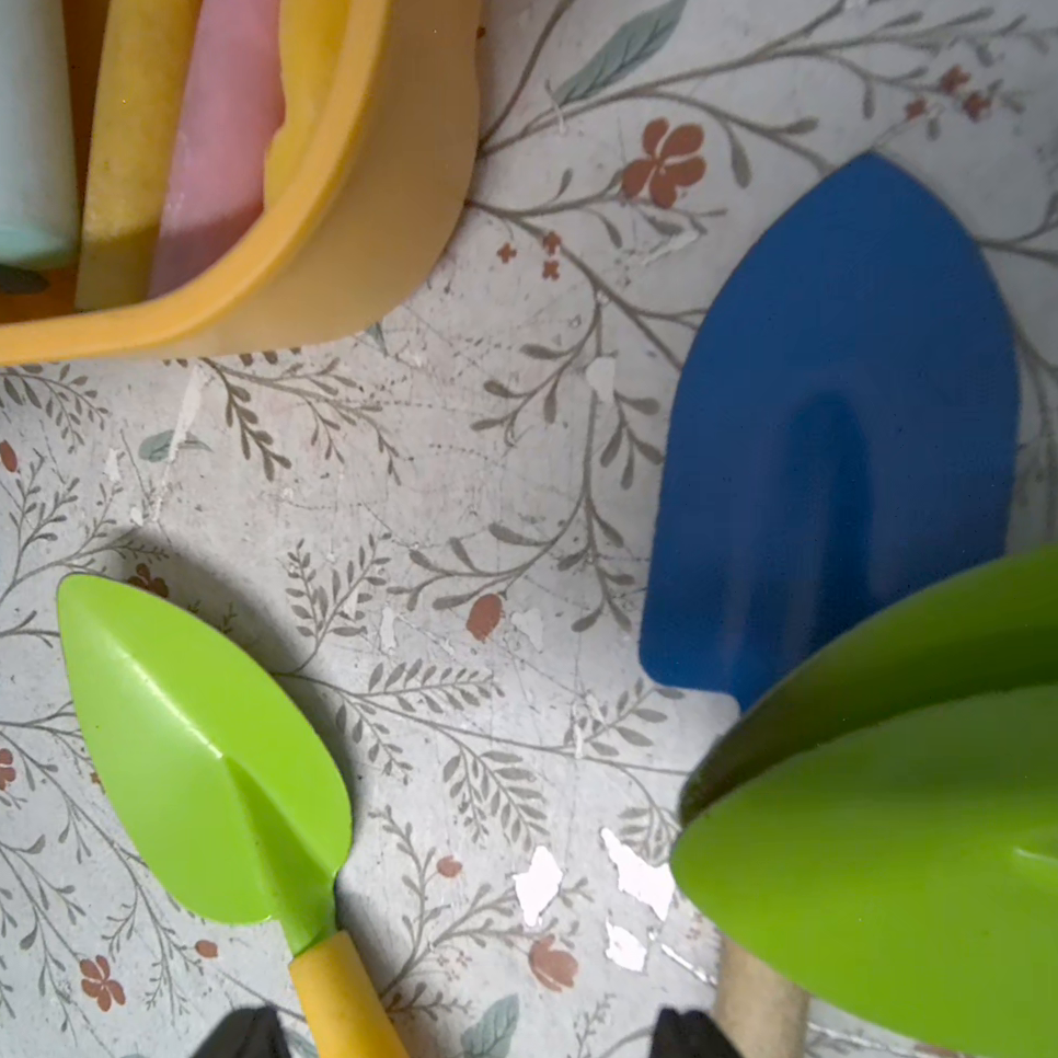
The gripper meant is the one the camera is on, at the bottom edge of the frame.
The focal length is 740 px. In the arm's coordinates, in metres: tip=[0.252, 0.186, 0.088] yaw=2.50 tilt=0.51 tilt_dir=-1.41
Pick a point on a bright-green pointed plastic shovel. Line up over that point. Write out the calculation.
Bright-green pointed plastic shovel: pixel (223, 785)
Going straight down, the gripper lands at: (607, 823)
Error right in the picture ≈ -0.107 m
Error up in the picture ≈ -0.004 m
Picture right, in the arm's axes = (cos(yaw), sin(yaw)) = (cos(2.50), sin(2.50)) = (-0.801, 0.598)
Picture up, in the arm's axes = (-sin(yaw), cos(yaw)) = (-0.598, -0.801)
Move = error right * picture right + error up * picture up = -0.107 * (-0.801, 0.598) + (-0.004) * (-0.598, -0.801) = (0.088, -0.061) m
Goal = tip + move = (0.252, 0.186) + (0.088, -0.061) = (0.340, 0.125) m
Length of the move = sqrt(0.088^2 + (-0.061)^2) = 0.107 m
Lined up before moving (within 0.02 m)? 0.107 >= 0.02, so no
